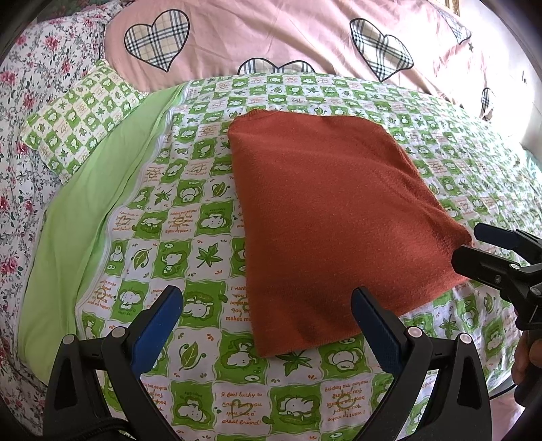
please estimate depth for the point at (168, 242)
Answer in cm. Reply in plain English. The picture puts the point at (168, 242) at a depth of 21.4 cm.
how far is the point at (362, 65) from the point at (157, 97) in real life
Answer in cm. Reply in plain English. Measured in 3D, the distance from the point at (157, 97) to the point at (362, 65) is 57.9 cm.
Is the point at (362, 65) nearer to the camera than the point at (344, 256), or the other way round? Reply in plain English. Between the point at (344, 256) and the point at (362, 65), the one that comes first in depth is the point at (344, 256).
